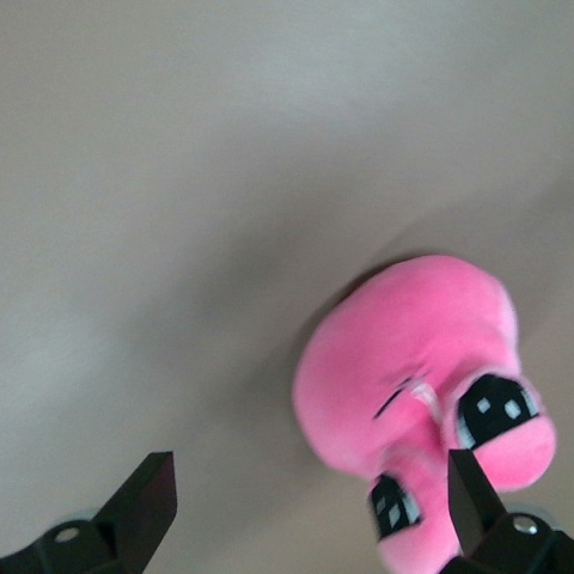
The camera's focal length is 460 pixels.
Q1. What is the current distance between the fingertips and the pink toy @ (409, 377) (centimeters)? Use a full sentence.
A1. The pink toy @ (409, 377) is located 12.4 cm from the end effector's fingertips.

